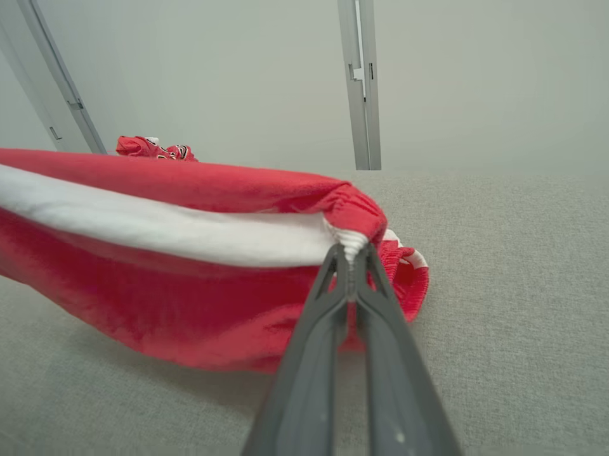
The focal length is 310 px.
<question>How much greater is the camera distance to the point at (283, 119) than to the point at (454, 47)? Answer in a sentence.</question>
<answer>The additional distance from the camera to the point at (283, 119), beyond the point at (454, 47), is 25.6 cm.</answer>
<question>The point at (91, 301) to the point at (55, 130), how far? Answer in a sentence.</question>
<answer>The point at (55, 130) lies at a distance from the point at (91, 301) of about 98.7 cm.</answer>
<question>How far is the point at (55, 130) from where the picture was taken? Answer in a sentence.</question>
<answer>Looking through the camera, the point at (55, 130) is about 92.9 cm away.</answer>
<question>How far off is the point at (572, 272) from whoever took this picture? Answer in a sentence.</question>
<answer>The z-distance from the camera to the point at (572, 272) is 23.8 cm.</answer>
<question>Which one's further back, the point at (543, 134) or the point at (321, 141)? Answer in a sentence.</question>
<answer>Of the point at (543, 134) and the point at (321, 141), the one sitting further away is the point at (321, 141).</answer>
